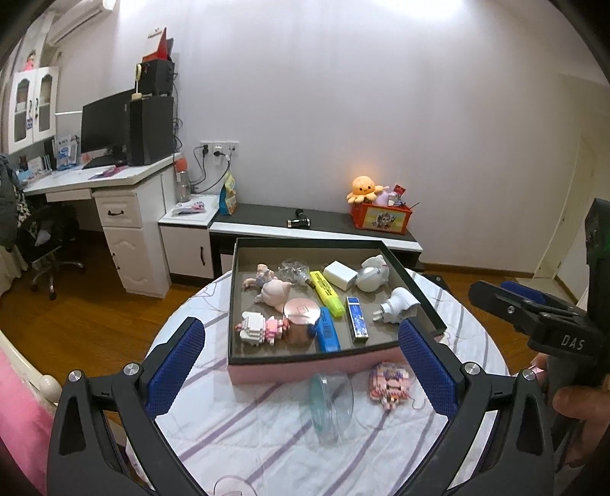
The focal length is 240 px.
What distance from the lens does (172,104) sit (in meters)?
1.02

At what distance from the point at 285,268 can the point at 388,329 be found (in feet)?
0.65

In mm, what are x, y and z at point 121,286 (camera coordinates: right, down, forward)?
(-1163, 233, 1195)

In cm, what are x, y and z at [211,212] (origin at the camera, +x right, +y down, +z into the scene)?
(-48.3, -21.1, 121.0)

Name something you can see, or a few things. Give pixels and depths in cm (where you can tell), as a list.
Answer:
- round table (236, 439): 17.5 cm
- clear round container (331, 408)
- white desk (95, 184)
- office chair (46, 244)
- orange toy crate (381, 219): 129.3 cm
- blue highlighter (328, 331): 29.7 cm

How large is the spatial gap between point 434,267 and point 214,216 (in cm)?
172.3

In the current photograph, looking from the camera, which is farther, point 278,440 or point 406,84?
point 406,84

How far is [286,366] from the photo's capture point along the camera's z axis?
22.1 centimetres

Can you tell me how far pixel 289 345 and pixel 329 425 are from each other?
0.390ft

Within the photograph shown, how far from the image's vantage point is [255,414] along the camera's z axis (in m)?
0.20

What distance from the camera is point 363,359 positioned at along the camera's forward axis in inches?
9.74

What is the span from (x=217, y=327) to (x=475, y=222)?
79.82 inches

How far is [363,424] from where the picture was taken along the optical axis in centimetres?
20.3

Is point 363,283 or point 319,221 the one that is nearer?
point 363,283

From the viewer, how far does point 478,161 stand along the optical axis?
127.0 cm

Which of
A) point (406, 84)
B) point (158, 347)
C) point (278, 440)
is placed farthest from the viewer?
point (406, 84)

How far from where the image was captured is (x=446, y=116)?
3.707 feet

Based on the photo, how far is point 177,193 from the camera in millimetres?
1263
